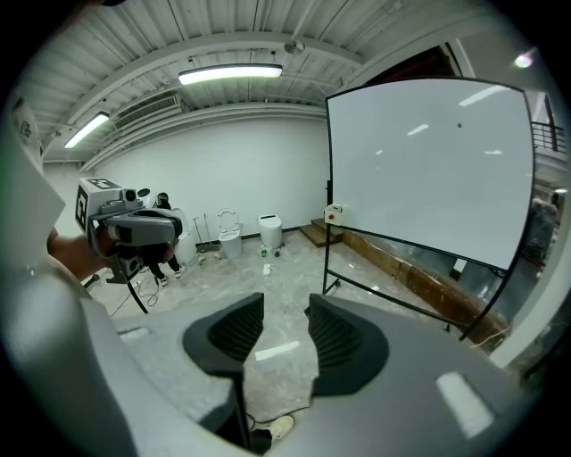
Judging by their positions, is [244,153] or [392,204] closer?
[392,204]

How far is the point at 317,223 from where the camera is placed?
295.5 cm

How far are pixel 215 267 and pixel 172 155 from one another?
7.762ft

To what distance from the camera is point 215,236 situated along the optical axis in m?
2.755

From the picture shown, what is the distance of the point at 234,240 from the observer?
215.6 cm

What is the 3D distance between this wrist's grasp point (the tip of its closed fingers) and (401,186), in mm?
803

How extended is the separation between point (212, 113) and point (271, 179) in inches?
67.10

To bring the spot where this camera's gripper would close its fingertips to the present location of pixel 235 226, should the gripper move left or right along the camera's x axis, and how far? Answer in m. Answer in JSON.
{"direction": "left", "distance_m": 0.920}

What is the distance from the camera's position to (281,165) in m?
2.696

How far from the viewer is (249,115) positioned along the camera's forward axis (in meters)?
2.120

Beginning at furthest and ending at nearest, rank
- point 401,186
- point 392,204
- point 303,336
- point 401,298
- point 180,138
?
point 180,138 > point 401,298 > point 303,336 > point 392,204 > point 401,186

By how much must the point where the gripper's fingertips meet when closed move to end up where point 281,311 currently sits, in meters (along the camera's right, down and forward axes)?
(-0.039, 0.764, 1.090)

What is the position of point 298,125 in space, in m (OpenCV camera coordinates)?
(0.266, -2.251, 2.500)

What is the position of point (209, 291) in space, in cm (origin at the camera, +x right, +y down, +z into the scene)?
(-97.7, 79.6, 148.2)

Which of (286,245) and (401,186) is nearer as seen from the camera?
(401,186)

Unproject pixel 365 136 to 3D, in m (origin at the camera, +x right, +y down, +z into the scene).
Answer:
(0.444, -0.520, 0.603)

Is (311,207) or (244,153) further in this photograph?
(311,207)

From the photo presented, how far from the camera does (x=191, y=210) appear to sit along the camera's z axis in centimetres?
244.6

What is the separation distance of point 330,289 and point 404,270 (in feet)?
3.004

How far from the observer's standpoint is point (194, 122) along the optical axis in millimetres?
1894

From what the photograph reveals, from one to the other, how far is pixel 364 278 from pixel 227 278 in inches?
71.14

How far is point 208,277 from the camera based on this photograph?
1.755 metres

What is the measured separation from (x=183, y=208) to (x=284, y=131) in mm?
2652

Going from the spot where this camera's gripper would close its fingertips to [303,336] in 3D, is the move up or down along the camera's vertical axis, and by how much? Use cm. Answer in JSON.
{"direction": "down", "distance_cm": 84.2}

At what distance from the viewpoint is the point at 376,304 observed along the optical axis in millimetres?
1114

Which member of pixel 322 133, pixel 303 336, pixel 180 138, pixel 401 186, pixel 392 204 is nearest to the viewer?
pixel 401 186

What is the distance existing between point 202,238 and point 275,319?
239.2 centimetres
